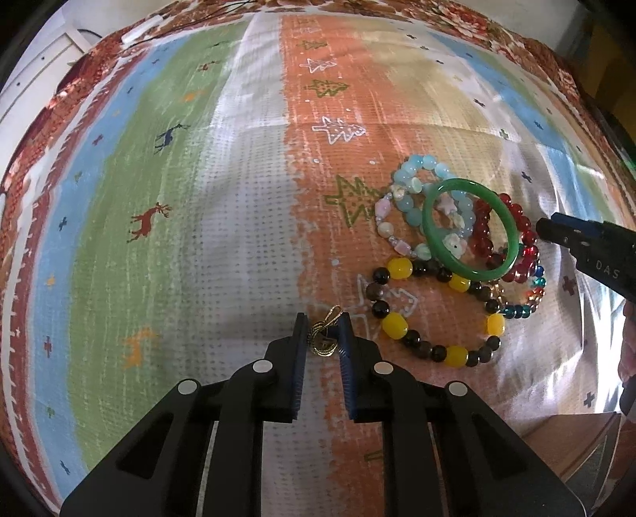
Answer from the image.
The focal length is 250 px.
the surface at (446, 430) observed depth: 2 inches
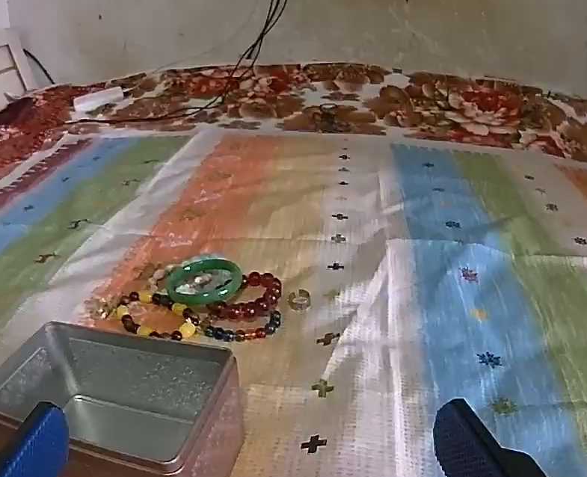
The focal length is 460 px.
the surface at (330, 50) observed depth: 45 inches
